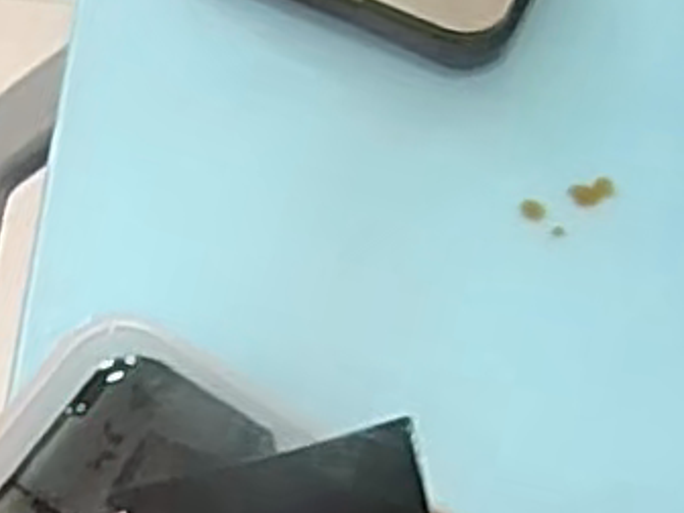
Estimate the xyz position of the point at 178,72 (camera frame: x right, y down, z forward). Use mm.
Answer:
(-81, -91, 628)

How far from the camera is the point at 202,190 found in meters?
0.608

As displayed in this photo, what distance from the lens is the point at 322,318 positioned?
57.8cm

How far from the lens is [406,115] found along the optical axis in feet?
2.048

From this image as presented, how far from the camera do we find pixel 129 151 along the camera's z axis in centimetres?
61.2

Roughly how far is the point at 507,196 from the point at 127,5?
0.213 metres

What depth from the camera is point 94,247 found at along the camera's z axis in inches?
23.23

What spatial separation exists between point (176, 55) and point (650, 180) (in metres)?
0.239

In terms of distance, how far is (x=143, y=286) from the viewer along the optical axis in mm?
583

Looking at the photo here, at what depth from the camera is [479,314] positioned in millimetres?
587

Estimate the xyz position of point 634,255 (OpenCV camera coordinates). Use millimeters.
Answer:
(136, -1, 601)

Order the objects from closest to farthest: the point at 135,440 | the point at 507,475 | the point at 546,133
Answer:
the point at 135,440 → the point at 507,475 → the point at 546,133

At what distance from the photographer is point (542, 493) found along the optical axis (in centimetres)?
55.5

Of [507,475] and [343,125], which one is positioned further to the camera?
[343,125]

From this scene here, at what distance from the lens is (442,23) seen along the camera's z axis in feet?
2.087

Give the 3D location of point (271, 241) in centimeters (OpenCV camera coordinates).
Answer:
(-3.3, -0.7, 59.7)

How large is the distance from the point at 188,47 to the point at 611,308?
0.790 feet

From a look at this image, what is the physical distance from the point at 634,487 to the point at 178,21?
1.017ft

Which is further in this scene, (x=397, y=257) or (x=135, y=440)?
(x=397, y=257)

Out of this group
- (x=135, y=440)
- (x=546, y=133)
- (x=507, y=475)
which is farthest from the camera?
(x=546, y=133)

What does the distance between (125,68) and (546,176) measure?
8.36 inches

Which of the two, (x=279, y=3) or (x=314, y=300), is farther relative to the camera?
(x=279, y=3)
